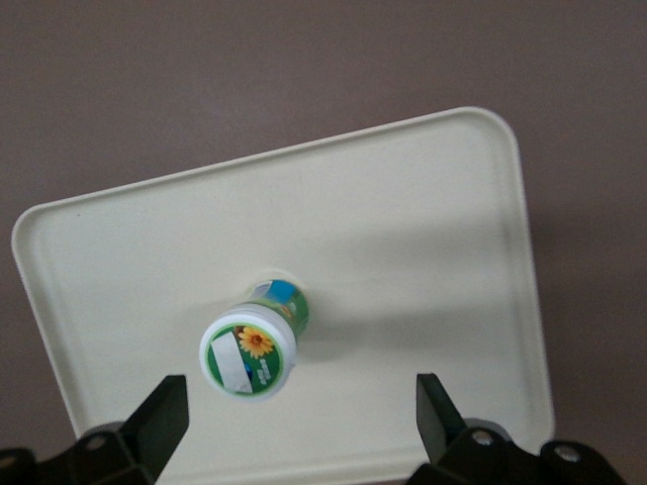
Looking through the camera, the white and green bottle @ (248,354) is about 8.8in away.
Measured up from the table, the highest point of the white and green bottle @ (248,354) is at 3.3in.
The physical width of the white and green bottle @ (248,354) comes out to 2.0in.
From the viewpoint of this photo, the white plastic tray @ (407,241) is 11.3in away.
